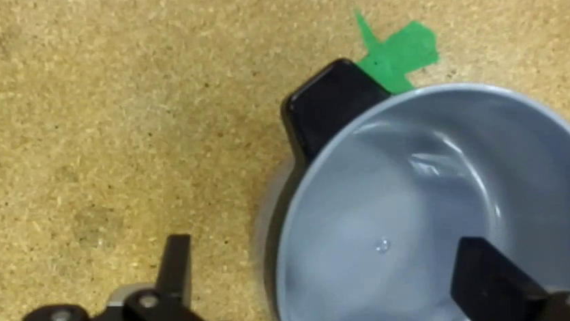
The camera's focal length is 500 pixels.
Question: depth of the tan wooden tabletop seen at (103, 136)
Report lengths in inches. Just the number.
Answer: 8

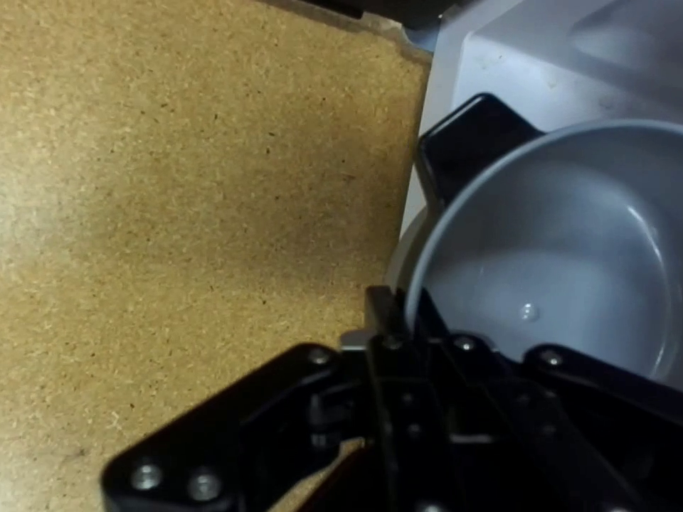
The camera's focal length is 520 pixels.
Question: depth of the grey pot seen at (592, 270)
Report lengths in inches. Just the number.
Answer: 8

